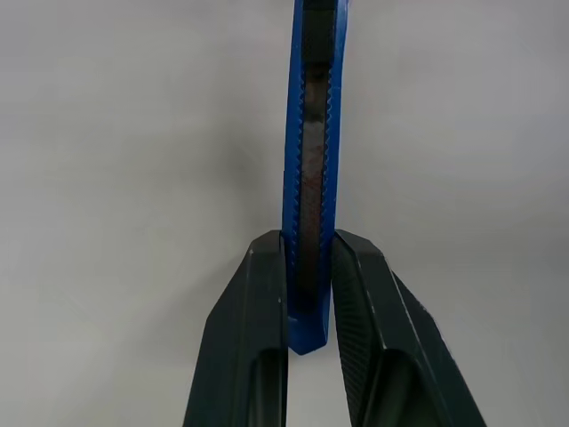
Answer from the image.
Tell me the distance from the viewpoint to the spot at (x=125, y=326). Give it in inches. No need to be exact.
roughly 4 in

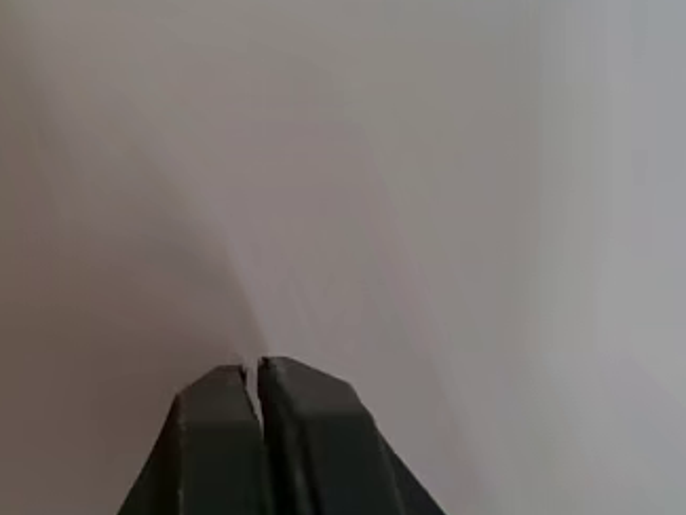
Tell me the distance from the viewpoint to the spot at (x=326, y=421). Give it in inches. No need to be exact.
roughly 3 in

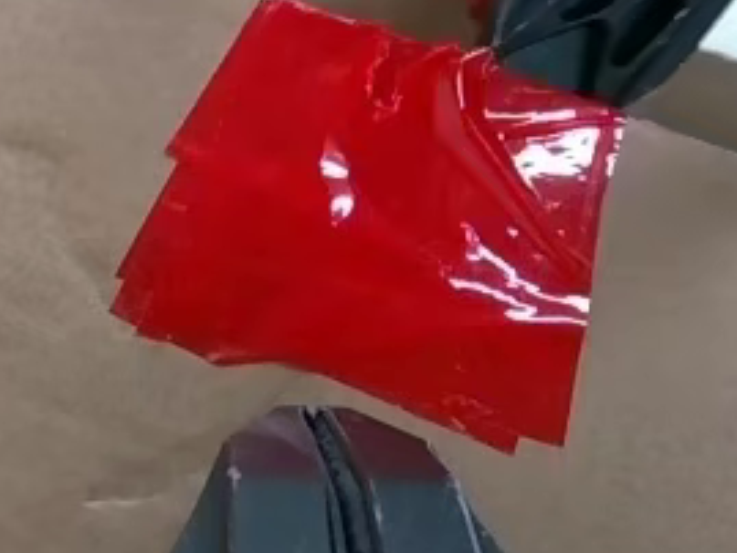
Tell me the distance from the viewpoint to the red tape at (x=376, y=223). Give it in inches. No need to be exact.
roughly 5 in

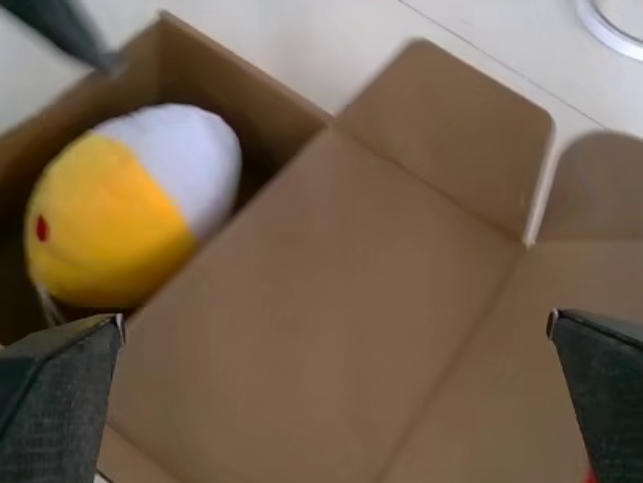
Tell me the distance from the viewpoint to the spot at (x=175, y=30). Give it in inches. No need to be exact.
roughly 10 in

